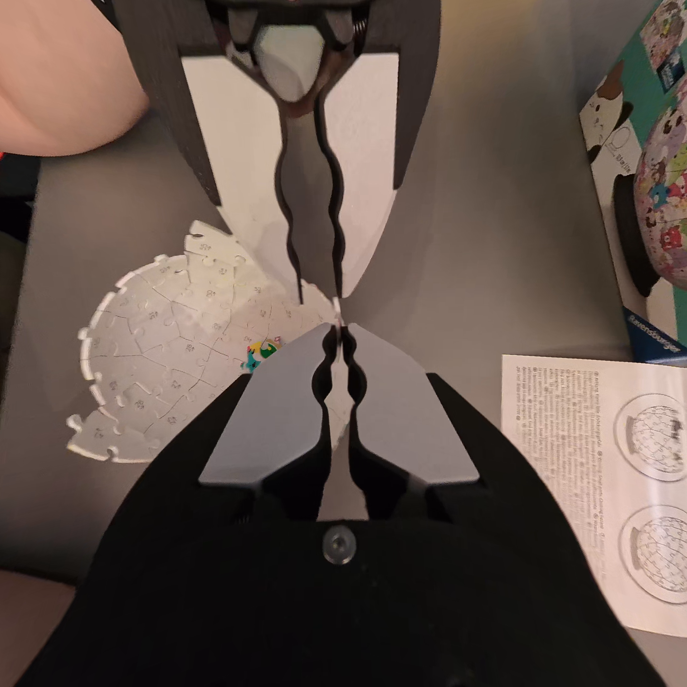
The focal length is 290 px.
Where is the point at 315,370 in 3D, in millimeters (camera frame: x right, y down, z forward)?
(-9, 9, 97)

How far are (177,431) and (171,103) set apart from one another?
0.505ft

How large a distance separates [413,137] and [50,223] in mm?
364

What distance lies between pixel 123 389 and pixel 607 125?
0.342 m

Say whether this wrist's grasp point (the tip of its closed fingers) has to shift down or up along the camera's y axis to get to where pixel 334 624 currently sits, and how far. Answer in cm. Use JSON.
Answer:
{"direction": "down", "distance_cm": 4.7}

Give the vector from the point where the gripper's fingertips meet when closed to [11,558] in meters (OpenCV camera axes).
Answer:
(-0.265, 0.179, 0.086)

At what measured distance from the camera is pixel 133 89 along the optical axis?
24.0 centimetres

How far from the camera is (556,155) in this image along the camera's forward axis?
0.218m

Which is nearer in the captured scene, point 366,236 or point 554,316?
point 366,236

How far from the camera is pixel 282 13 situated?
0.086m

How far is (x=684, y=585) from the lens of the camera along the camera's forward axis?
16.3 centimetres

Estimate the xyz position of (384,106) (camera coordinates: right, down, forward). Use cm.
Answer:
(1.4, -8.3, 10.1)

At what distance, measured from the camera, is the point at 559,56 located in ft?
0.758

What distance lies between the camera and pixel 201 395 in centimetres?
18.8

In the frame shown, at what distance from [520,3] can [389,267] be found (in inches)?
10.14

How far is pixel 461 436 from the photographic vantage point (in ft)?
0.244

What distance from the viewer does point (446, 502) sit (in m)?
0.060

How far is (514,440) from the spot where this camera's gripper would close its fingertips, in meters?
0.141

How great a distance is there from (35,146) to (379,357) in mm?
383

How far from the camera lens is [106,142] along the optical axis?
0.909 ft

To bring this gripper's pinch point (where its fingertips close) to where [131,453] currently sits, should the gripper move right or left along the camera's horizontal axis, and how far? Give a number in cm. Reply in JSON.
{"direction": "left", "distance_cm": 10.3}

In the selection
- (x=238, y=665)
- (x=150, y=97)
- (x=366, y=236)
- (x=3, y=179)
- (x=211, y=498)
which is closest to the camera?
(x=238, y=665)

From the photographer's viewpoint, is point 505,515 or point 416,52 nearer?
point 505,515

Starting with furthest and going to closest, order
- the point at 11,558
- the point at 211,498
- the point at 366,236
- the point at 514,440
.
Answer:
the point at 11,558
the point at 514,440
the point at 366,236
the point at 211,498

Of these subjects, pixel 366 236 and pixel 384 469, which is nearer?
pixel 384 469

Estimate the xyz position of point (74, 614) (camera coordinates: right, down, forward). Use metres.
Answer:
(-0.042, 0.043, 0.045)

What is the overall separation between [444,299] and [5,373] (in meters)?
0.501
